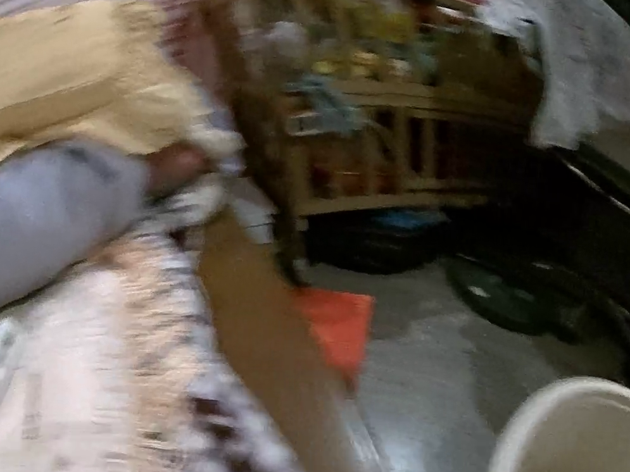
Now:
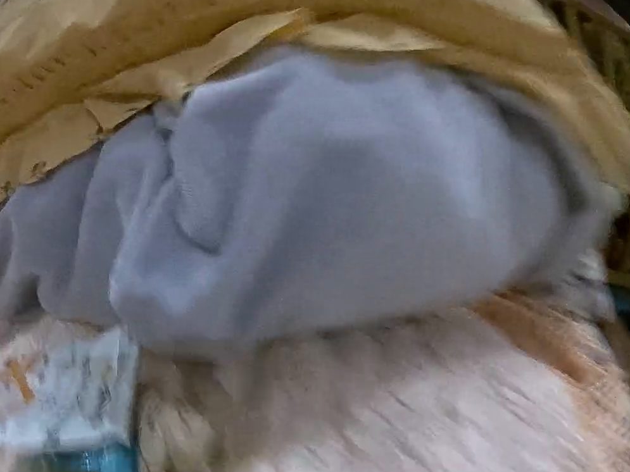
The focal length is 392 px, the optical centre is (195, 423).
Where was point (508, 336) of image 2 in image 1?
[95, 266]
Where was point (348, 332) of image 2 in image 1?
[26, 299]
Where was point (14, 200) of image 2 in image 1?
out of view
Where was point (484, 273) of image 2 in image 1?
[65, 242]
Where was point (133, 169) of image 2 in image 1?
out of view
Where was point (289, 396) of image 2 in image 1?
out of view
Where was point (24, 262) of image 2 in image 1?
out of view
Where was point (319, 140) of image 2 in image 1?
out of view
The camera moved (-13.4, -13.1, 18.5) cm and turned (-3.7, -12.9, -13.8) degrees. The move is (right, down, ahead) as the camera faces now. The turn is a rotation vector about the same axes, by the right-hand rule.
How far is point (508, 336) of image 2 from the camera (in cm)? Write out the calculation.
Match in image 1: (95, 266)
Lens distortion: too large to triangulate
Depth by eye: about 14.5 cm
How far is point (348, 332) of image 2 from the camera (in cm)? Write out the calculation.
Match in image 1: (26, 299)
Lens distortion: too large to triangulate
Depth by eye: about 19.3 cm
